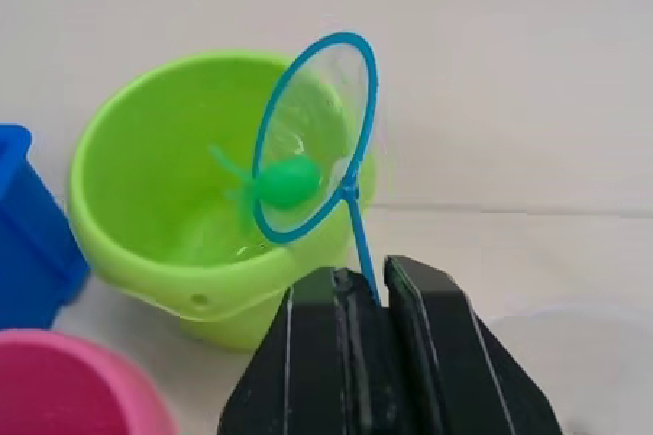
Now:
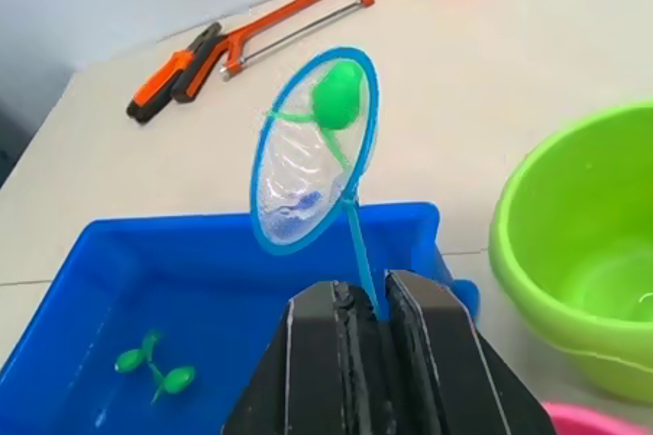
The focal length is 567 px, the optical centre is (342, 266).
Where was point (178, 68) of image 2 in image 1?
out of view
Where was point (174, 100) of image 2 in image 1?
out of view
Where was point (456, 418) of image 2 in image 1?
on the gripper
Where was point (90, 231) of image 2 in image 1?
out of view
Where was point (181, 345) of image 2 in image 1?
out of view
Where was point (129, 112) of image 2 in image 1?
out of view
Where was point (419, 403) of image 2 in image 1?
on the gripper
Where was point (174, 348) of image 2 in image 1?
out of view
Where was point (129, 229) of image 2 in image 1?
out of view
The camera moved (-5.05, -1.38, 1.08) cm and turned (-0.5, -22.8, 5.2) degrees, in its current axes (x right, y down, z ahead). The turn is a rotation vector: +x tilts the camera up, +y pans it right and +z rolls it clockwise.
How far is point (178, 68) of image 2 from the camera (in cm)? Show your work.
Same point in image 1: out of view, so can't triangulate
Estimated depth ≈ 65.0 cm
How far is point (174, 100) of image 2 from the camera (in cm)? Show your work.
Same point in image 1: out of view, so can't triangulate
Estimated depth ≈ 65.3 cm
